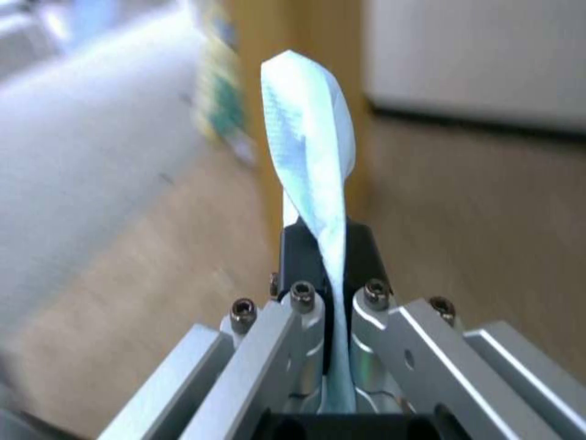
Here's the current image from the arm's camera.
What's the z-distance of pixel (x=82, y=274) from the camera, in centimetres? Somewhere near 73.2 cm.
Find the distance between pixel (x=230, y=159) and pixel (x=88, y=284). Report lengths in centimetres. I'd say 51.4 cm.
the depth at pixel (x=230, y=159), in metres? Approximately 1.045 m.
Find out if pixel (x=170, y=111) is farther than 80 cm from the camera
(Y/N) Y
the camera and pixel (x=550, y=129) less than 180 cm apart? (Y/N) Y
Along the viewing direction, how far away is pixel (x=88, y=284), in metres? Approximately 0.705 m.
